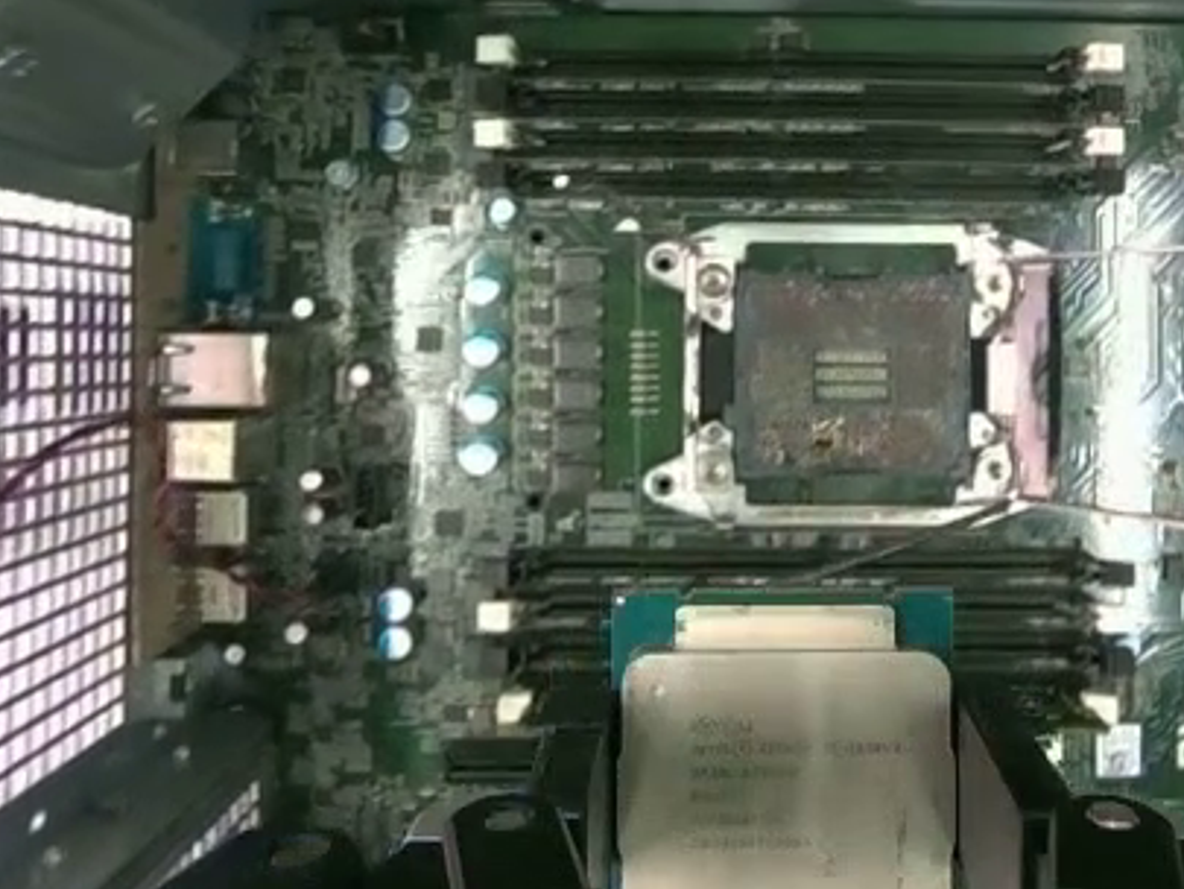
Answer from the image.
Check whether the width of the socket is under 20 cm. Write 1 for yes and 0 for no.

1

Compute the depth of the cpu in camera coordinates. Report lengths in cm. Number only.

14.9

